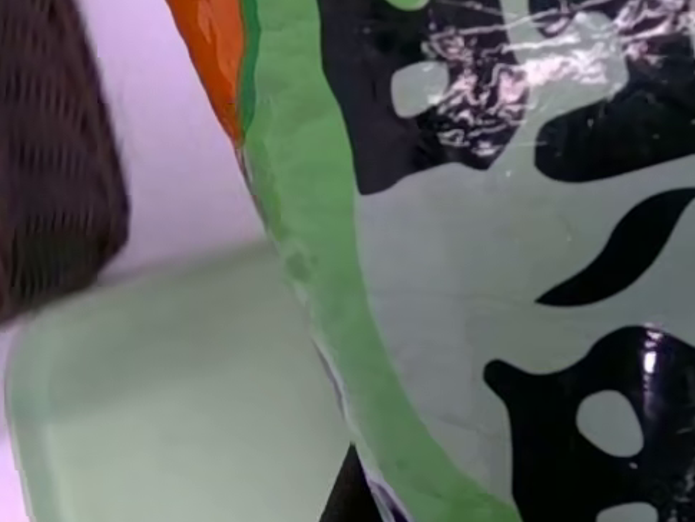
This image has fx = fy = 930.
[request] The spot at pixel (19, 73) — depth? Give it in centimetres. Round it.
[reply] 30 cm
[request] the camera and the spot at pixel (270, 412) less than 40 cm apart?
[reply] yes
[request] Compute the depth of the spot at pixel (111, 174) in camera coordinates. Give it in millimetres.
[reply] 353 mm
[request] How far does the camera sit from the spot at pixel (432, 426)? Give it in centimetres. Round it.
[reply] 6 cm
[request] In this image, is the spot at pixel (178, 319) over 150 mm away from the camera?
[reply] yes
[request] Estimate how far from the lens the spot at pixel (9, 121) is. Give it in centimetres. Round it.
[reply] 29 cm
